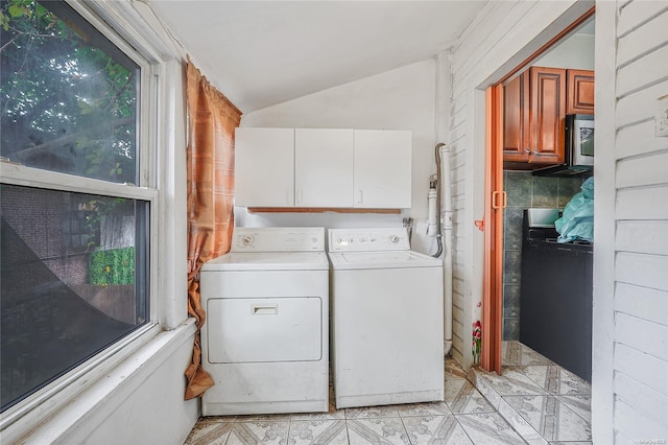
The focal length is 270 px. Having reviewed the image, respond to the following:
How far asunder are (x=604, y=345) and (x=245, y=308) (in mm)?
1609

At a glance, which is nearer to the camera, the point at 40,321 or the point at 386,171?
the point at 40,321

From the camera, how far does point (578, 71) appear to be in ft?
6.44

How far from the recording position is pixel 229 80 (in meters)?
1.74

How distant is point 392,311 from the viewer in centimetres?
155

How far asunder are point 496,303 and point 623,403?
2.80ft

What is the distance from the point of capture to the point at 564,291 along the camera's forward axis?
1.80 metres

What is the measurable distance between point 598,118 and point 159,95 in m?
1.92

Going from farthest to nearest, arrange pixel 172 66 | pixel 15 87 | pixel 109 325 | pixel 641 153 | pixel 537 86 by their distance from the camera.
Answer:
pixel 537 86 → pixel 172 66 → pixel 109 325 → pixel 641 153 → pixel 15 87

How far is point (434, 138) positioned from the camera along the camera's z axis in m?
2.27

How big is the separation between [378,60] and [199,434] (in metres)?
2.65

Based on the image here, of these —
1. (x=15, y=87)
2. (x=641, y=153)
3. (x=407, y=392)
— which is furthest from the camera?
(x=407, y=392)

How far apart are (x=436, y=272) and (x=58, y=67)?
6.09 feet

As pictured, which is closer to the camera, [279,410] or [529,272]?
[279,410]

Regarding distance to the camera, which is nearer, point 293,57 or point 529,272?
point 293,57

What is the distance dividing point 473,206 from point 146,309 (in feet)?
6.55

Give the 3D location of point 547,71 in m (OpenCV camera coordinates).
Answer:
(1.56, -1.10, 1.94)

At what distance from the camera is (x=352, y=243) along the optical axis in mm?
2066

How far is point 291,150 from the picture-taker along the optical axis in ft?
6.35

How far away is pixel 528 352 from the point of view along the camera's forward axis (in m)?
2.05

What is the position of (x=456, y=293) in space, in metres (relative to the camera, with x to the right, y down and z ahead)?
(0.93, 0.54, 2.02)

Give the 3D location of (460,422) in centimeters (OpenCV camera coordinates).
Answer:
(70, 110, 147)

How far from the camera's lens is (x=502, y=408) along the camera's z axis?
4.90 ft
